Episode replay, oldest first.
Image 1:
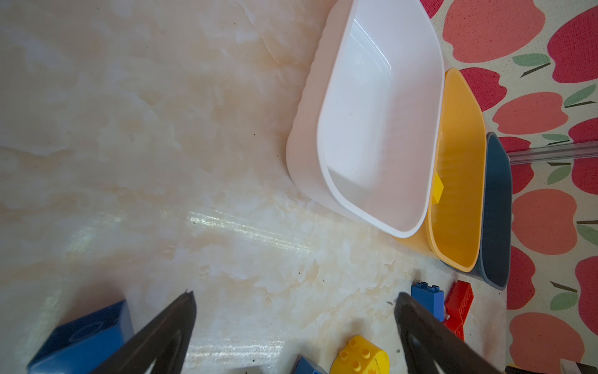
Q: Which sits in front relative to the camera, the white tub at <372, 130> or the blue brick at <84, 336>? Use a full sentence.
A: Depth-wise, of the white tub at <372, 130> and the blue brick at <84, 336>, the nearer is the blue brick.
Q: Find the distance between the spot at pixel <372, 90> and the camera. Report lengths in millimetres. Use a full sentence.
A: As far as I can tell, the spot at pixel <372, 90> is 281 millimetres from the camera.
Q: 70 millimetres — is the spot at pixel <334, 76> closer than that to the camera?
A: no
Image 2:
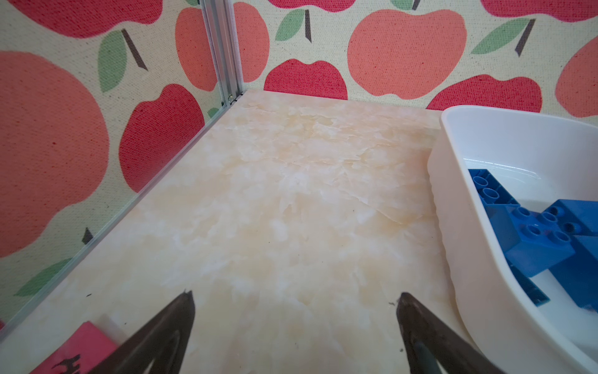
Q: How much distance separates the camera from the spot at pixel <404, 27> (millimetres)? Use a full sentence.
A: The spot at pixel <404, 27> is at a depth of 350 millimetres.
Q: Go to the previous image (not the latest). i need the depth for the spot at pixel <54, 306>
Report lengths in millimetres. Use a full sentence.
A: Looking through the camera, the spot at pixel <54, 306> is about 115 millimetres away.
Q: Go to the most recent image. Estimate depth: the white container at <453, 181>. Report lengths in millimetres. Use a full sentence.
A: Measured from the camera, the white container at <453, 181> is 173 millimetres away.
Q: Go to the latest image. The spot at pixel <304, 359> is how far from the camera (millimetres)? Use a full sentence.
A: The spot at pixel <304, 359> is at a depth of 135 millimetres.
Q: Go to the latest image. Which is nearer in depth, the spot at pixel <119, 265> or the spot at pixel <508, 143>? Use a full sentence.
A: Comparing the spot at pixel <119, 265> with the spot at pixel <508, 143>, the nearer to the camera is the spot at pixel <119, 265>.
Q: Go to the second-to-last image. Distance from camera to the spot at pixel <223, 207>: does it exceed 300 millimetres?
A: no
